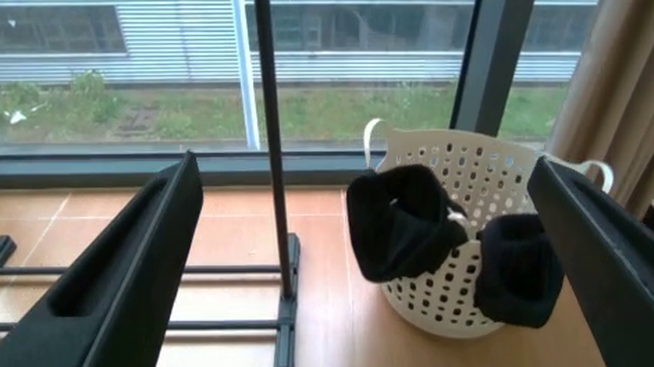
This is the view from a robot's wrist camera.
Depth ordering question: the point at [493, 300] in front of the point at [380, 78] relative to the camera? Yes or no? Yes
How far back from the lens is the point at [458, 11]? 1.154 metres
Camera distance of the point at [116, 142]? 1.252 metres
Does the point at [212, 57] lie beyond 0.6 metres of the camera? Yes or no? Yes
